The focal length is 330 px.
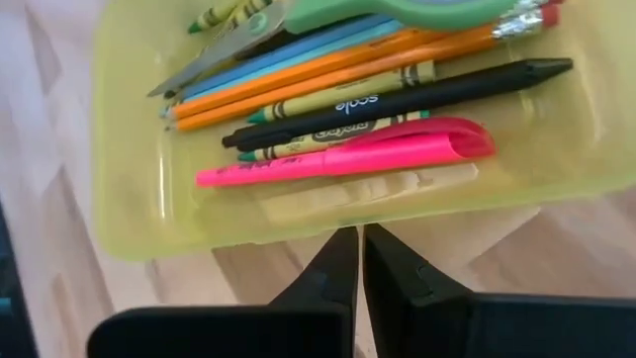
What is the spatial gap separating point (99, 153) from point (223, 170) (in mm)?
115

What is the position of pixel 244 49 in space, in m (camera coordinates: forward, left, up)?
(0.147, 0.033, 0.058)

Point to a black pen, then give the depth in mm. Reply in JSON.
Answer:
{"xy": [400, 102], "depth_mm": 119}

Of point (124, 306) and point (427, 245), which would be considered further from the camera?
point (124, 306)

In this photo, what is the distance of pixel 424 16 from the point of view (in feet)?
0.345

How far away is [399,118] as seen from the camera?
0.122 meters

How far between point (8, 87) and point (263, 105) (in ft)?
1.083

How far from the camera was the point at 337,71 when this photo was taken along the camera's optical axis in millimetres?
131

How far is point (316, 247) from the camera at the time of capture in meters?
0.147

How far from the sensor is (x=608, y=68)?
0.336ft

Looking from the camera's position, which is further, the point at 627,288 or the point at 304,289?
the point at 627,288

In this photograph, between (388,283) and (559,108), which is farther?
(559,108)

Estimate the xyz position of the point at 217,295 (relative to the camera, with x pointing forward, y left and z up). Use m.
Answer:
(0.174, 0.053, -0.062)

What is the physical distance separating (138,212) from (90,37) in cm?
16.2

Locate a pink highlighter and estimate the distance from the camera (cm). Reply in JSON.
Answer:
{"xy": [339, 157], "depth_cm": 12.7}

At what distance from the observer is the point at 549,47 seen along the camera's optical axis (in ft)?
0.358

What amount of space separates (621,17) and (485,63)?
0.041m

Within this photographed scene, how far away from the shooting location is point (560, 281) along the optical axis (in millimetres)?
105

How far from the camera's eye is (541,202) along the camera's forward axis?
0.109 m
